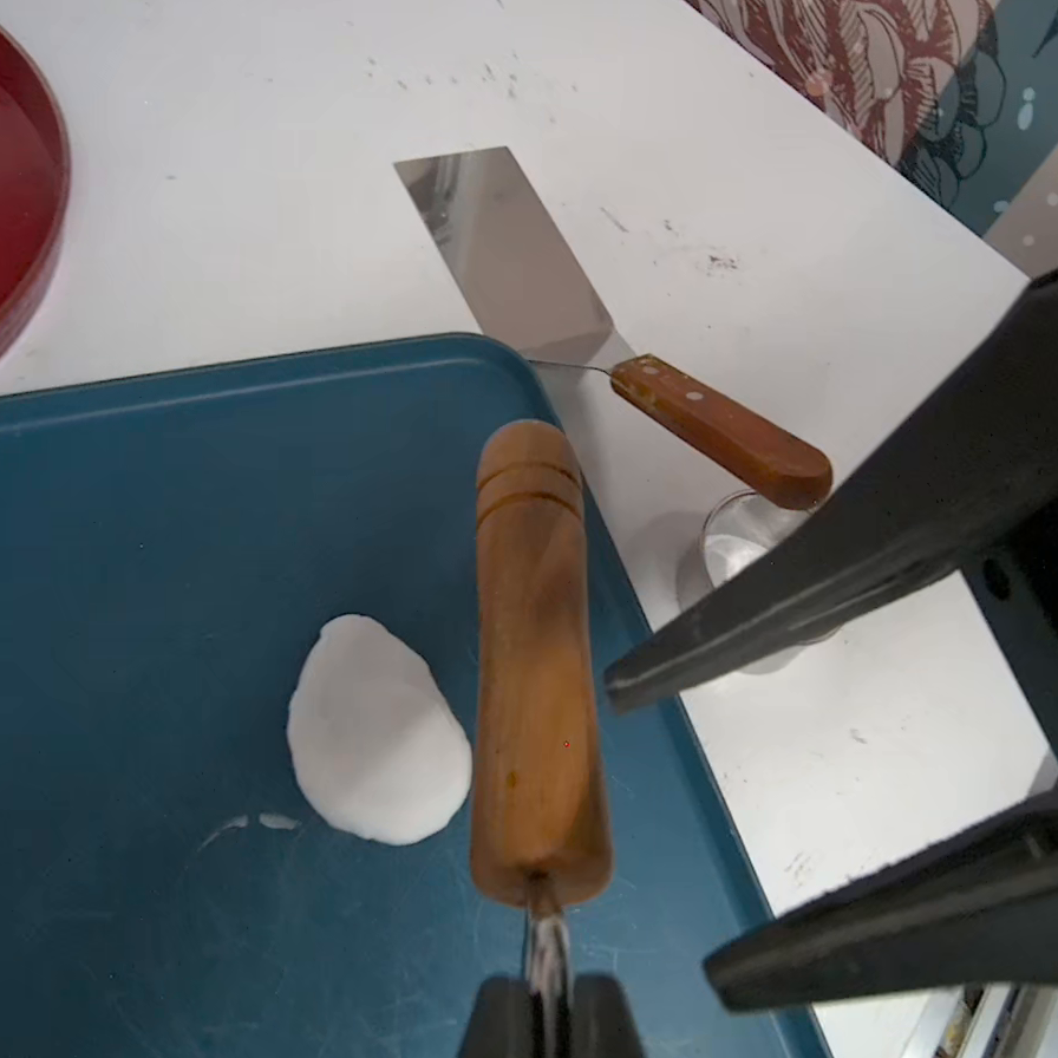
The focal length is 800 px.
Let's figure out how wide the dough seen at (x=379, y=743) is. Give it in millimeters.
55 mm.
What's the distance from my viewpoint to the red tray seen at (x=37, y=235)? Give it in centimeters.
35.8 cm.
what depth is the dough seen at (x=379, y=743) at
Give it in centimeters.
27.8 cm.
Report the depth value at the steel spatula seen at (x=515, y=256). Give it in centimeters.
43.1 cm.
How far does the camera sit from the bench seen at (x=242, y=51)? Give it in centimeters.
45.2 cm.
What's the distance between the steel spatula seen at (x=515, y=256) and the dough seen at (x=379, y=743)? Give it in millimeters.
265 mm.
